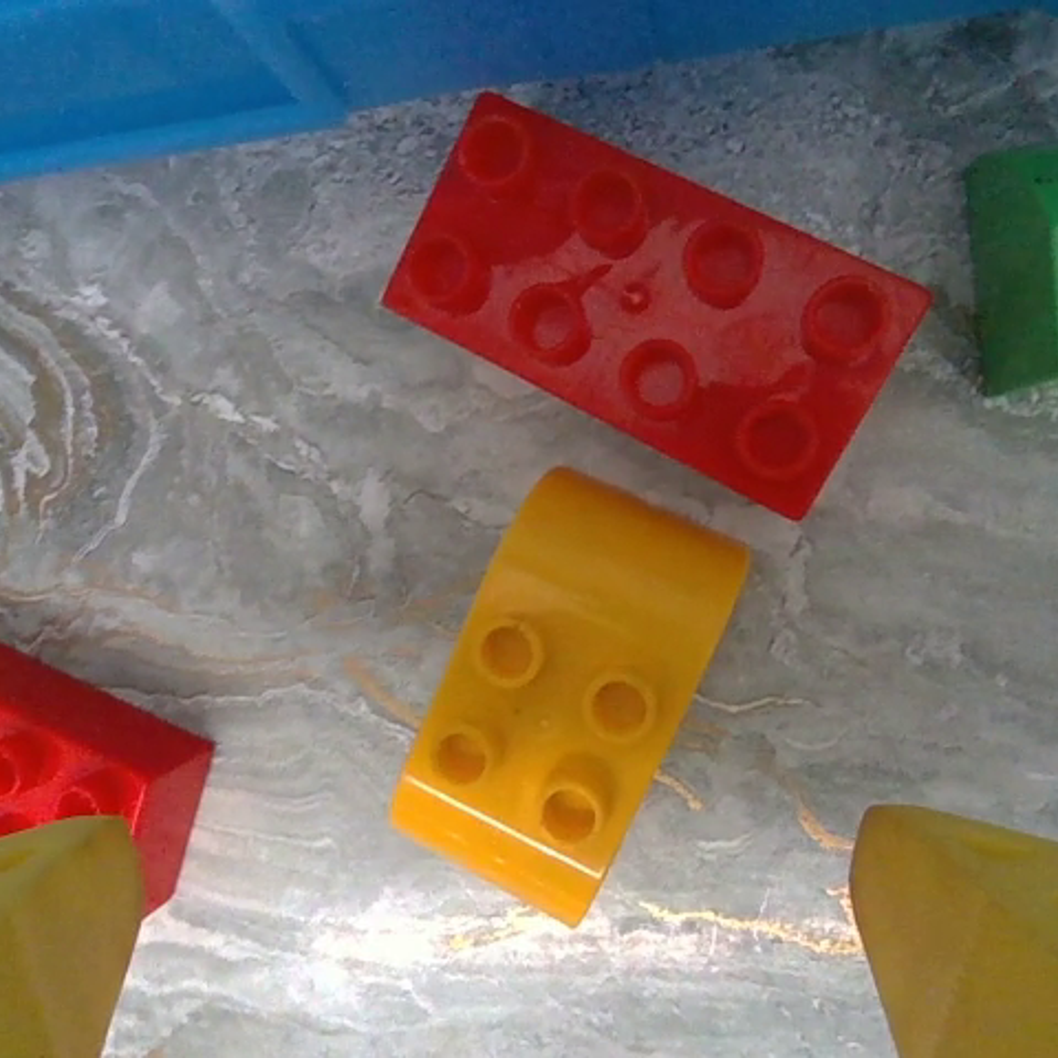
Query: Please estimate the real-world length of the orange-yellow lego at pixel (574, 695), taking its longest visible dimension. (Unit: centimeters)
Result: 5.7
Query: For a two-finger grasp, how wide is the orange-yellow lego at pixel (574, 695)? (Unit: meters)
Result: 0.031
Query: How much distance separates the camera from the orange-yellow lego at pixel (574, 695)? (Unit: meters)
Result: 0.115
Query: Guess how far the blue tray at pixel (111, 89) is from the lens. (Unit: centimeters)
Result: 10.8
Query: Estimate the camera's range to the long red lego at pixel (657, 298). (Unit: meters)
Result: 0.109
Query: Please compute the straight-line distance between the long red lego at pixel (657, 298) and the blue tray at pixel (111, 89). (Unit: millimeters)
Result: 74
